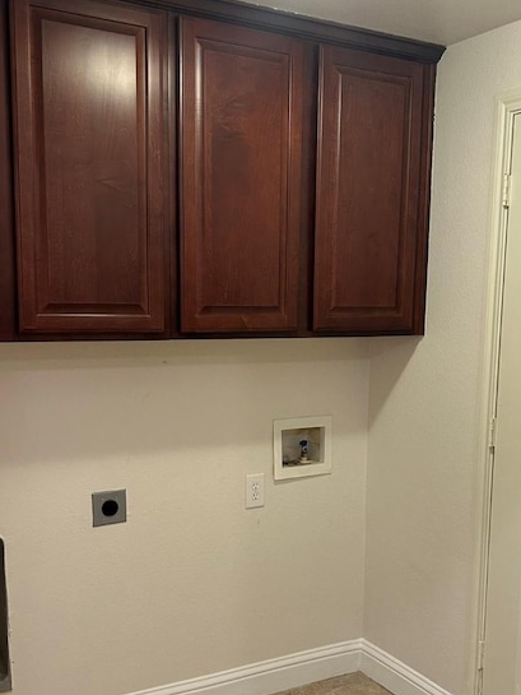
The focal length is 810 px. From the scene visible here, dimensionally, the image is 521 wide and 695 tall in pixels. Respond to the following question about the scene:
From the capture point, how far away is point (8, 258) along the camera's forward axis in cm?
217

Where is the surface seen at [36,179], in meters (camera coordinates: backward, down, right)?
(-2.19, -0.44, -0.59)

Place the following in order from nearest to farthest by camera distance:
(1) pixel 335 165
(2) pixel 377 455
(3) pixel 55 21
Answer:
(3) pixel 55 21 < (1) pixel 335 165 < (2) pixel 377 455

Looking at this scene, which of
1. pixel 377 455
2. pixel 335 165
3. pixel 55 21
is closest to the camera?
pixel 55 21

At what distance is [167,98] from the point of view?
235cm

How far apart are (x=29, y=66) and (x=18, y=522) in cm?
135

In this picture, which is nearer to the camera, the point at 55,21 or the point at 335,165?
the point at 55,21

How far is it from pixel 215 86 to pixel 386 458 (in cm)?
149

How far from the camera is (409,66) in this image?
109 inches

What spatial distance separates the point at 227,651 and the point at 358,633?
1.98 feet

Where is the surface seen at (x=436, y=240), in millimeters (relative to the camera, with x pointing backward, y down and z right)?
(-2834, -370, 613)

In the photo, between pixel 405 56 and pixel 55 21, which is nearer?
pixel 55 21

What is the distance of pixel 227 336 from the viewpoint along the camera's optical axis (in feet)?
8.22

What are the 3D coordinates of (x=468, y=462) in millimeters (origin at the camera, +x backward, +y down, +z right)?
(-2703, 390, 706)

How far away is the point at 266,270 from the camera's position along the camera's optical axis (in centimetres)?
254

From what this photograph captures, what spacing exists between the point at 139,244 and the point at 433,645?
177 cm

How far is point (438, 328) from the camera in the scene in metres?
2.83

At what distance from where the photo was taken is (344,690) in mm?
3051

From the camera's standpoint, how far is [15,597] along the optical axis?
2560mm

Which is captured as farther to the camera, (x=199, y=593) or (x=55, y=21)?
(x=199, y=593)

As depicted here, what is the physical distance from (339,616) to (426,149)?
1.81 metres

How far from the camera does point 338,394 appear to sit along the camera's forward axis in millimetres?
3114

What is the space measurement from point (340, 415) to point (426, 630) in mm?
868
